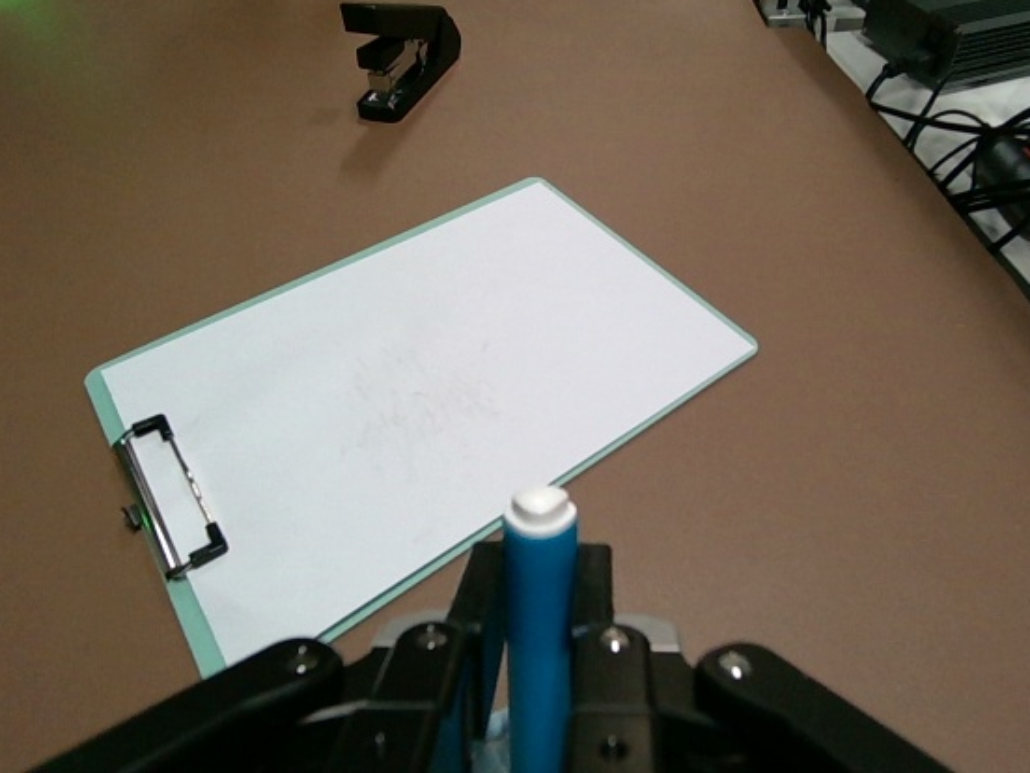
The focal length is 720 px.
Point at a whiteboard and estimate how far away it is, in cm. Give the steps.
Position in the image: (361, 413)
Endpoints: (210, 504), (692, 293)
Span in the image = √((692 - 210)² + (504 - 293)²) = 526 px
True span ≈ 28.3 cm
Depth = focal length · true span / span in the image = 720 · 28.3 / 526 = 38.7 cm
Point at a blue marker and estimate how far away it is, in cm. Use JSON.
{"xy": [540, 520], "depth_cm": 14.9}
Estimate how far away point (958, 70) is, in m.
0.628
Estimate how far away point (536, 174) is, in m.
0.537
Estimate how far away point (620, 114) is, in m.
0.600
